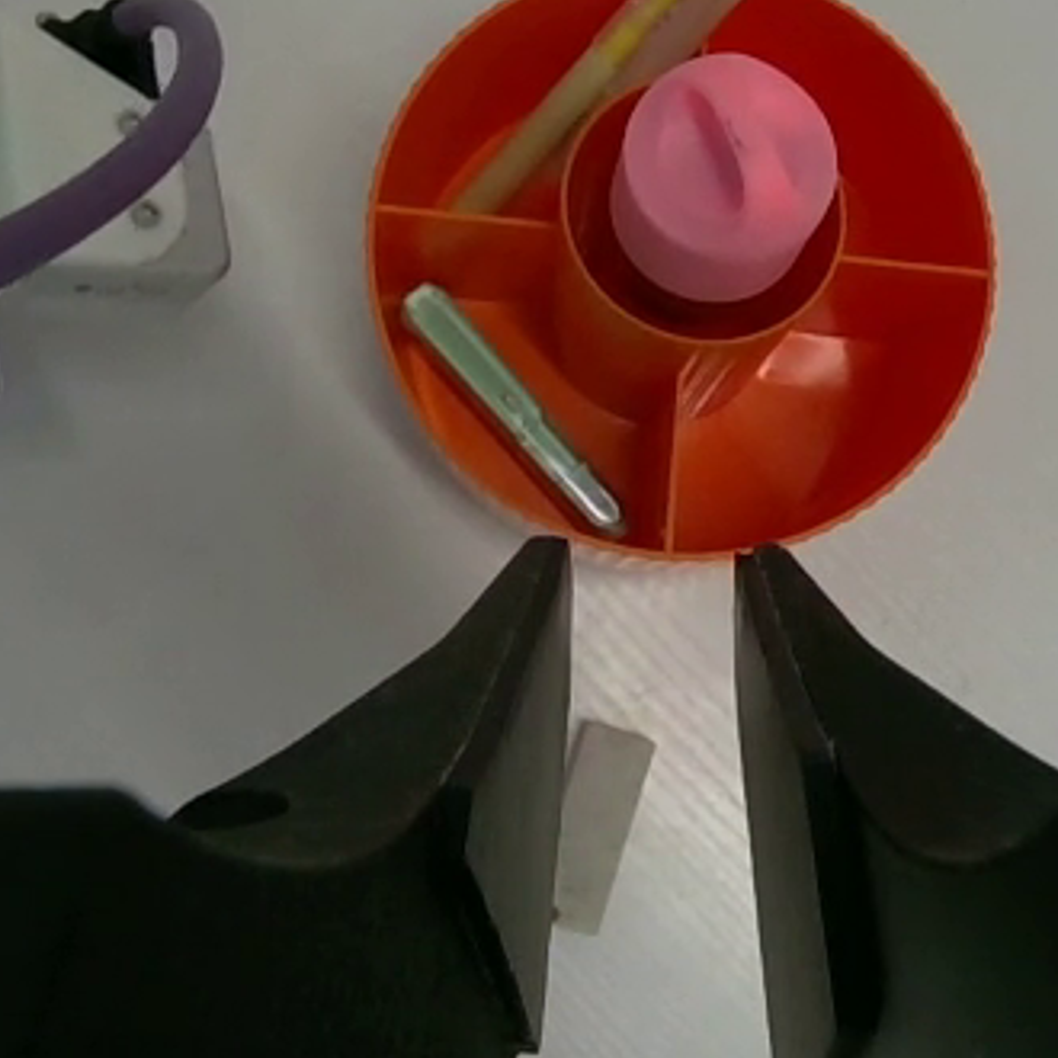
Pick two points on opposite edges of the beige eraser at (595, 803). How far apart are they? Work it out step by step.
Real size ≈ 5.6 cm
Edge pixels: (559, 924), (619, 724)
Size in the image = √((619 − 559)² + (924 − 724)²) = 209 px
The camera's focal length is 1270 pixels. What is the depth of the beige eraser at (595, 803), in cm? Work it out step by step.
Distance = focal length × real size / size in the image = 1270 × 5.6 / 209 = 34.0 cm
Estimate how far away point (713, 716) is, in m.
0.365
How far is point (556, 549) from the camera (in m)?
0.144
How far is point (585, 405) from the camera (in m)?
0.345
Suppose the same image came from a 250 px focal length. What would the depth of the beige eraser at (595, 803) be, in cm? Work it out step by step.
Distance = focal length × real size / size in the image = 250 × 5.6 / 209 = 6.7 cm
